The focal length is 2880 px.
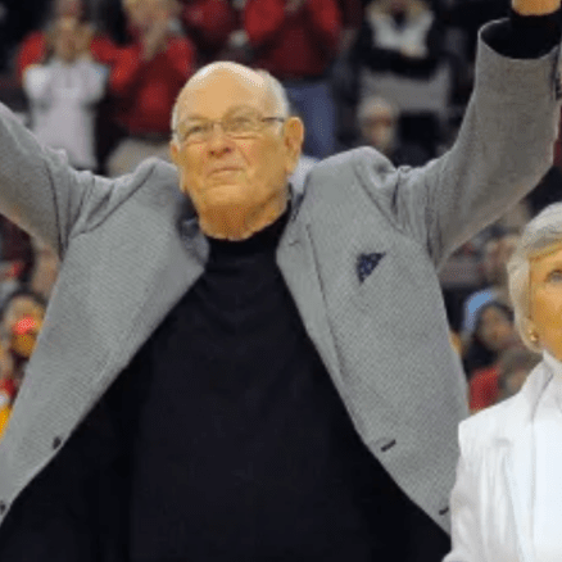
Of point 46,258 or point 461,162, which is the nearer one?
point 461,162

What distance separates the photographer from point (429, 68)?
13130mm

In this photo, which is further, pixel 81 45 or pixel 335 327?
pixel 81 45

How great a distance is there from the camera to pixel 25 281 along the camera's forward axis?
1178 cm

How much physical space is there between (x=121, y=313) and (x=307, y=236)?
0.35 m

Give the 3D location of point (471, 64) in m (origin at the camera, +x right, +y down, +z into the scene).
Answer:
(0.90, -1.02, 13.55)

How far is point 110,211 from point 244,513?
25.2 inches

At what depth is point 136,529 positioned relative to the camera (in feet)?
16.2

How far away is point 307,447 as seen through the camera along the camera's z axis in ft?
15.9

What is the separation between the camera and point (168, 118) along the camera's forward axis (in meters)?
12.6

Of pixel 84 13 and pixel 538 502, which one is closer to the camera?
pixel 538 502

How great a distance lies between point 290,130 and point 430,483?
682 millimetres

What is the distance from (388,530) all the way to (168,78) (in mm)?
7828

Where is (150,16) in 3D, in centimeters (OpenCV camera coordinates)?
(-57, -116, 1263)

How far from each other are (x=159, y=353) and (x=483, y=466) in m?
0.72

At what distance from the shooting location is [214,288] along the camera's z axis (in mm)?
4976

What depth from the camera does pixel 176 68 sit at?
12643 millimetres

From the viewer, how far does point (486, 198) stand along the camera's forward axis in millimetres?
4818

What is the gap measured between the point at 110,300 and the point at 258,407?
336 mm

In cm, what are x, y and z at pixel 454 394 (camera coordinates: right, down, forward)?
(29, 19, 487)

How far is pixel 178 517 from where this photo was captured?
4853 mm
